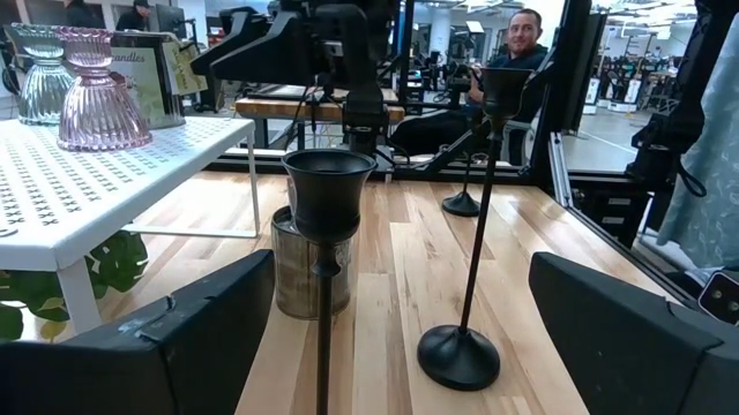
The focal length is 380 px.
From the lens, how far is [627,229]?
0.74 metres

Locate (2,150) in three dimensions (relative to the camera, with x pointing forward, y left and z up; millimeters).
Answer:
(286, 286, 47)

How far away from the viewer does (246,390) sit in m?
0.28

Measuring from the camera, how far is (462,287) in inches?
16.37

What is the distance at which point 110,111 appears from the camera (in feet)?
1.02

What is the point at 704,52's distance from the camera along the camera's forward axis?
23.67 inches

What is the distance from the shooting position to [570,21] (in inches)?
25.62

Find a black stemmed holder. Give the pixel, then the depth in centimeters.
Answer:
(328, 196), 12.4 centimeters

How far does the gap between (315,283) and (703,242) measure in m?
0.69

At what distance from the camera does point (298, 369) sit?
0.30m

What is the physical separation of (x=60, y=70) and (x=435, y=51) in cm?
317.2

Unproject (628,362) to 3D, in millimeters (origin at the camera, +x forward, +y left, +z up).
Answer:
(72, -50, -30)

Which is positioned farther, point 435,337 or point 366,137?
point 366,137

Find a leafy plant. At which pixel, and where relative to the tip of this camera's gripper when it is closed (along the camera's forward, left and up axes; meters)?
(118, 263), offset (0.208, 0.228, -0.026)

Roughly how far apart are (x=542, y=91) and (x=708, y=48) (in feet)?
0.81

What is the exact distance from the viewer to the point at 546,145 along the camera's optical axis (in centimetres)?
71.9

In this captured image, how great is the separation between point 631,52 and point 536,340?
3661 mm

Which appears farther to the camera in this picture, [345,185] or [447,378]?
[447,378]
